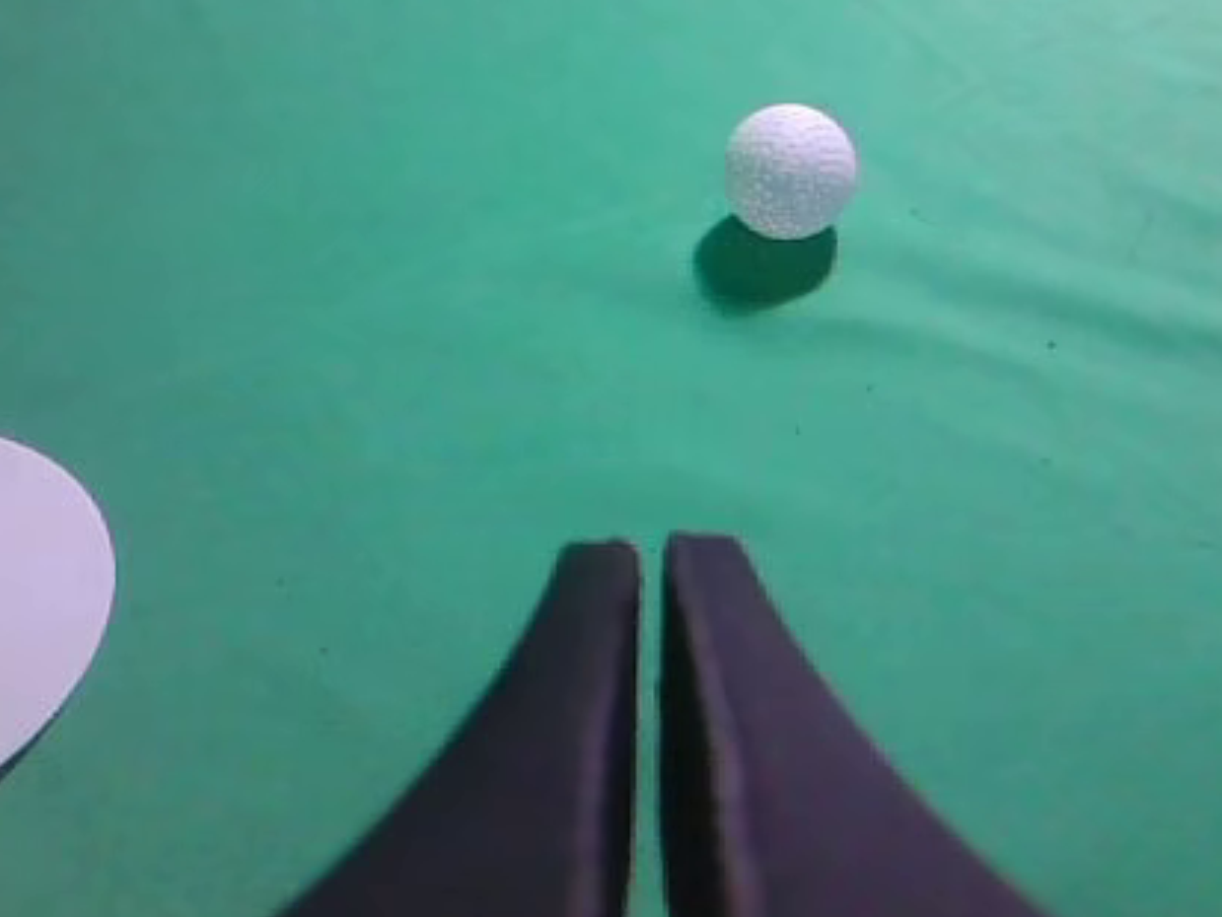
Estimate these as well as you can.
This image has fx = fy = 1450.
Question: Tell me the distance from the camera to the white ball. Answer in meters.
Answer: The camera is 0.415m from the white ball.

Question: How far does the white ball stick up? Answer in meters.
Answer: It's 0.042m tall.

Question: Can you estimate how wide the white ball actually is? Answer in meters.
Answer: About 0.038m.

